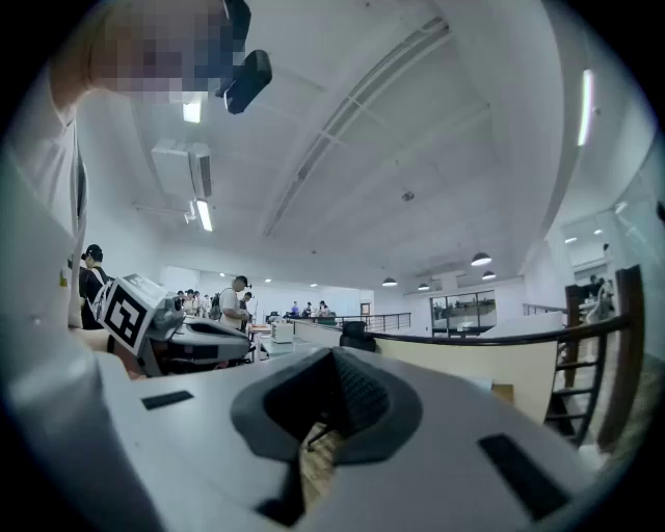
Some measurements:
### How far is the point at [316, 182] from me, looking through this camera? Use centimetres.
283.3 cm

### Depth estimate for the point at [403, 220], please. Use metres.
4.070 m

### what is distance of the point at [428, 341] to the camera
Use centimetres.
106.7 cm

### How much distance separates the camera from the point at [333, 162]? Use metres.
2.385 m

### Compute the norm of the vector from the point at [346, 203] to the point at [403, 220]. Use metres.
1.782 m

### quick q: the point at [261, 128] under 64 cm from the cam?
No

